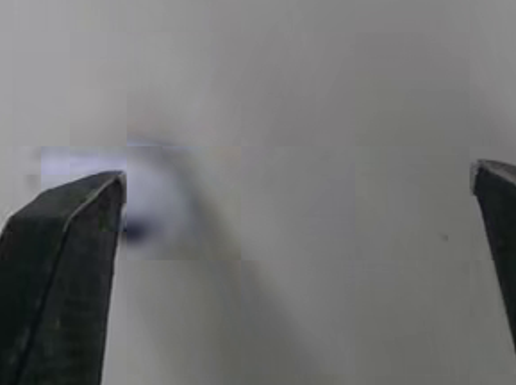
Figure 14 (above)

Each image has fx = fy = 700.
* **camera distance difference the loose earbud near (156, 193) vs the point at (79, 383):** 2.0 inches
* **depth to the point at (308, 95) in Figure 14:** 4.9 inches
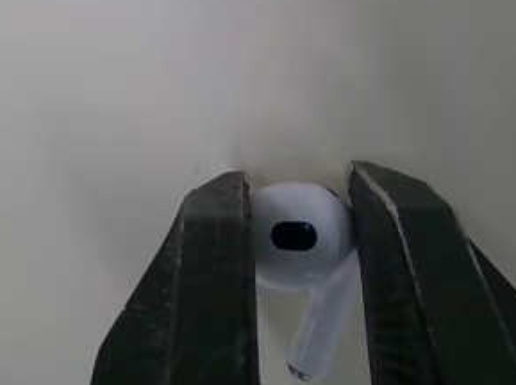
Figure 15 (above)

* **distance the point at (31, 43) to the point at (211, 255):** 1.9 inches
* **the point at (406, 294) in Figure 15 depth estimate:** 2.9 inches
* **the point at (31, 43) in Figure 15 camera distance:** 4.0 inches
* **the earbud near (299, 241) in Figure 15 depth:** 3.7 inches
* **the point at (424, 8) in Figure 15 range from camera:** 3.6 inches
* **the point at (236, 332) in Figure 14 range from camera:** 5.1 inches
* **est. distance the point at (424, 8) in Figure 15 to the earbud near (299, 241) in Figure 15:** 1.4 inches
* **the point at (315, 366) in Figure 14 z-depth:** 5.1 inches
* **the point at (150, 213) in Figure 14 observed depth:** 5.0 inches
